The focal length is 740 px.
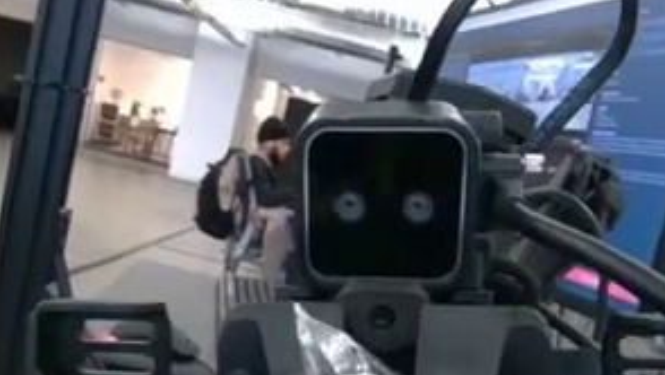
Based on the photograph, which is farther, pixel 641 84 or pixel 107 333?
pixel 641 84

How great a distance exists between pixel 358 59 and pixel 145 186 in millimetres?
1840

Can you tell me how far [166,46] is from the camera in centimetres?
558.0

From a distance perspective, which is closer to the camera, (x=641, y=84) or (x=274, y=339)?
(x=274, y=339)

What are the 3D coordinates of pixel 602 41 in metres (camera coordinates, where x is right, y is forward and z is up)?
(0.339, 0.960, 0.180)

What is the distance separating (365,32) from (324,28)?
295 millimetres

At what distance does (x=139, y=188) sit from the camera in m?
5.49

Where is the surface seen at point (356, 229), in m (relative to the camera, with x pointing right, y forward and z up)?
(0.006, 0.200, -0.012)

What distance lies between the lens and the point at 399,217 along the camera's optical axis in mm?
200

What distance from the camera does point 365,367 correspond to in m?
0.10

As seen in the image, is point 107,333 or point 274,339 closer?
point 274,339

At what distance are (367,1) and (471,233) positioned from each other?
5329 millimetres

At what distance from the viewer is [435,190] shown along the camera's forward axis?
19.8 cm

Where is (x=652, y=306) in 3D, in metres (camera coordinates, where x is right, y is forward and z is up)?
(0.075, 0.172, -0.028)

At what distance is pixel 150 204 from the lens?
5.32 metres

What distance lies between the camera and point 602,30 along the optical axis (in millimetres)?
965

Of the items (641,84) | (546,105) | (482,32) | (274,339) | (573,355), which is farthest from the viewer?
(482,32)

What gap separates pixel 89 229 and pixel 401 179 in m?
4.73

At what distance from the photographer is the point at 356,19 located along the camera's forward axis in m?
5.42

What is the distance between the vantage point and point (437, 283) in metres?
0.20

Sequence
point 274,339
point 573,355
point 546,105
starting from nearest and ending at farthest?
1. point 274,339
2. point 573,355
3. point 546,105

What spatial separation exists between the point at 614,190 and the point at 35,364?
1.390ft

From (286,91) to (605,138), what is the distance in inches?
185.12
